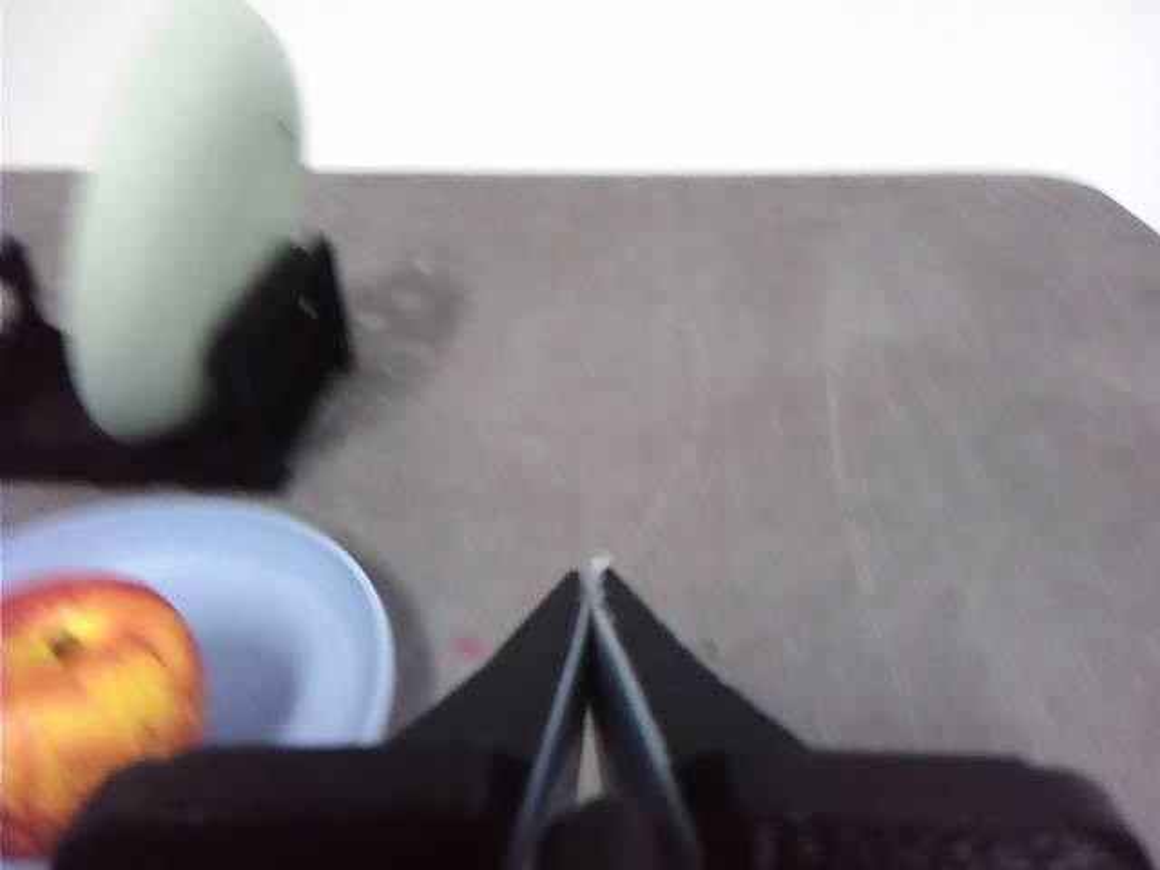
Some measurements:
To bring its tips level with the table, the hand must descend 144 millimeters.
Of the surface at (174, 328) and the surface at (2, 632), the surface at (174, 328) is higher.
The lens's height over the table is 244 millimeters.
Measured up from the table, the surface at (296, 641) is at 0 millimeters.
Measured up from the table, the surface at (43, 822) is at 44 millimeters.
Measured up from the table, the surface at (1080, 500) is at 0 millimeters.
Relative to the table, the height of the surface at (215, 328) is 77 millimeters.
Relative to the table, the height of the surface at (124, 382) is 75 millimeters.
